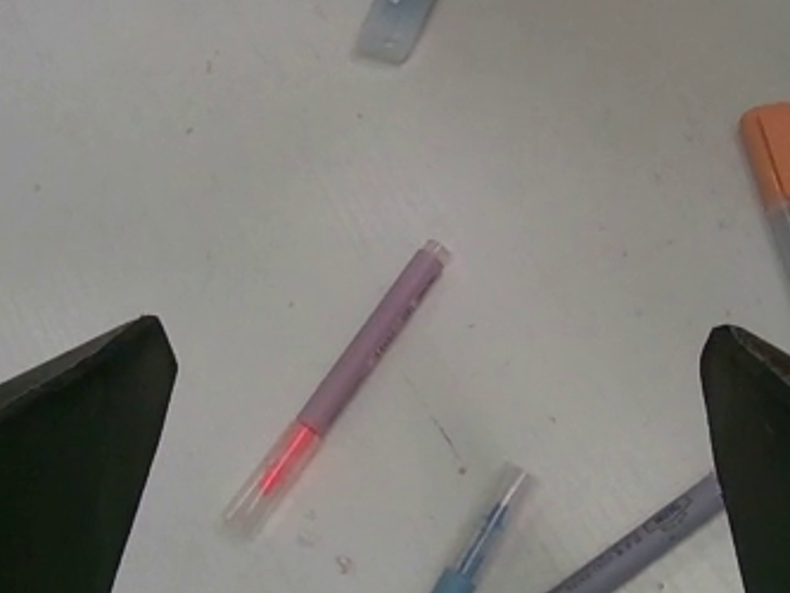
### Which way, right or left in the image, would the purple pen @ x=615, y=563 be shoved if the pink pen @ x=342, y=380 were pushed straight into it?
right

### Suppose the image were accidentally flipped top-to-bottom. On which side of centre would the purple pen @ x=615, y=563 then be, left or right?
right

